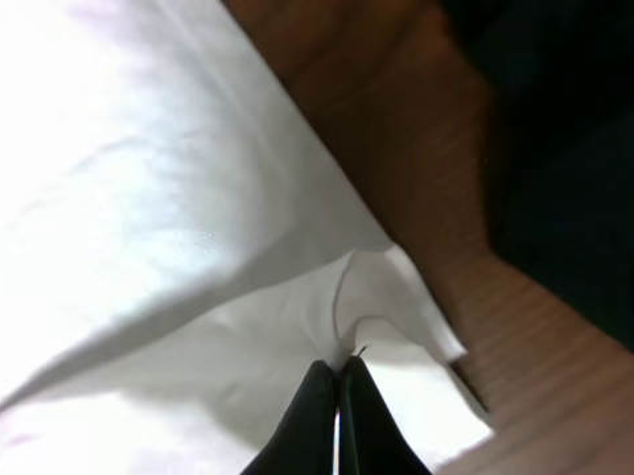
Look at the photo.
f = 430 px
[request] Looking at this photo, what's the depth of the spot at 383,242 in m? Just the number.
[reply] 0.165
[request] How far is the spot at 595,256 from where the picture was taken in m? Just the number.
[reply] 0.147
[request] Would you say the spot at 568,170 or the spot at 42,210 is farther from the camera?
[reply] spot at 42,210
